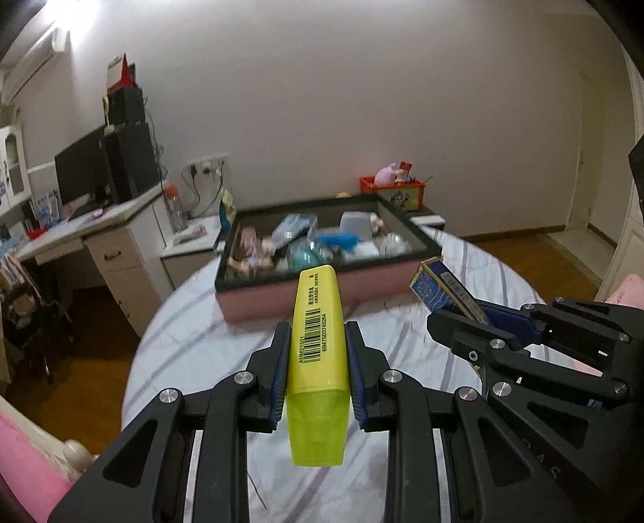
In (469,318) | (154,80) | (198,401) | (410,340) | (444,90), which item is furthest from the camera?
(444,90)

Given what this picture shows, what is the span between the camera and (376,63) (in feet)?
3.476

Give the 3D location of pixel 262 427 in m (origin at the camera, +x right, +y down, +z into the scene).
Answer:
(-0.018, 0.051, 0.063)

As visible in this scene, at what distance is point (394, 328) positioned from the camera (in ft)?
0.860

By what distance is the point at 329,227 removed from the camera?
0.484m

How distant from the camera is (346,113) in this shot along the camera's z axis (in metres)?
1.203

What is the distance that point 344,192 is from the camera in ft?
4.734

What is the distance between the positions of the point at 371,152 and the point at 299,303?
4.638 ft

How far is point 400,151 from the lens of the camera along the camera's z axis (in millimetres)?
1361

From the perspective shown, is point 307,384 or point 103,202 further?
point 103,202

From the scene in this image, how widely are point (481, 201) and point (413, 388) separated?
2034mm

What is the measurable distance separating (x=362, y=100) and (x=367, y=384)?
57.23 inches

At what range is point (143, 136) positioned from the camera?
921mm

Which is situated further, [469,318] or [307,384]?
[469,318]

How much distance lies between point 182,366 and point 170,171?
53.30 inches

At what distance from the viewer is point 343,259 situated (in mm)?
343

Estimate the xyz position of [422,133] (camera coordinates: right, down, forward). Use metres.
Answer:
(0.620, -0.785, 1.316)

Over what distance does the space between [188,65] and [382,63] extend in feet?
3.491

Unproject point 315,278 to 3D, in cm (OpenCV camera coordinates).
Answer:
(-0.3, 0.9, 13.3)

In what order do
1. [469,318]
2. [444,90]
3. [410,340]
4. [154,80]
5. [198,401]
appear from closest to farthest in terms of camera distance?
[198,401]
[469,318]
[410,340]
[154,80]
[444,90]

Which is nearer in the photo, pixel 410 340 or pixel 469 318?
pixel 469 318

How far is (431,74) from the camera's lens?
3.649ft

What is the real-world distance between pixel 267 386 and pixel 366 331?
0.669 feet
